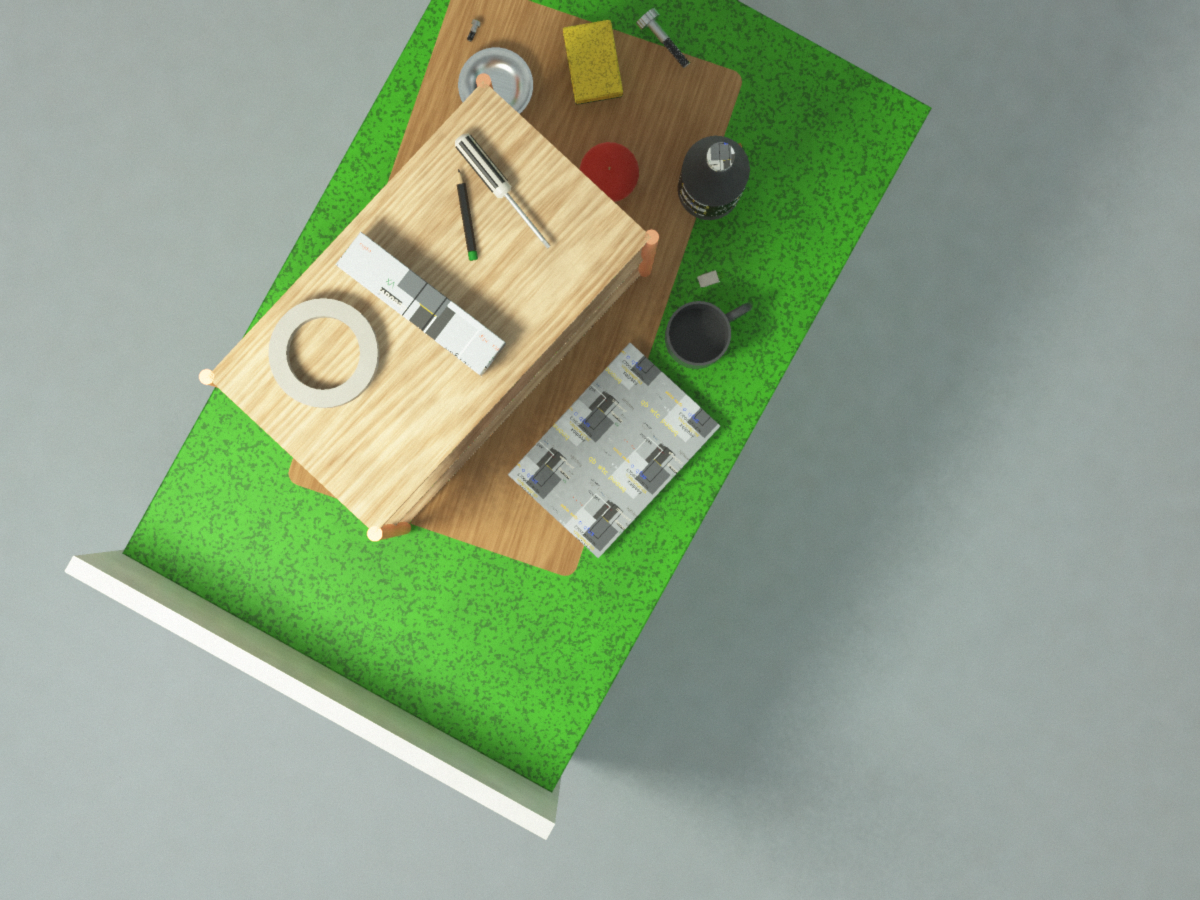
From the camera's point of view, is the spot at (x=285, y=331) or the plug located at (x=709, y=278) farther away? plug located at (x=709, y=278)
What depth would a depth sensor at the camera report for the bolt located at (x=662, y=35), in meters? 3.06
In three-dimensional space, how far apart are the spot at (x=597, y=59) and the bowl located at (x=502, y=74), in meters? 0.12
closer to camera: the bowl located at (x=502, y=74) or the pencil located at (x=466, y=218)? pencil
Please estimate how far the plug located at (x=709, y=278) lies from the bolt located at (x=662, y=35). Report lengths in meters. 0.29
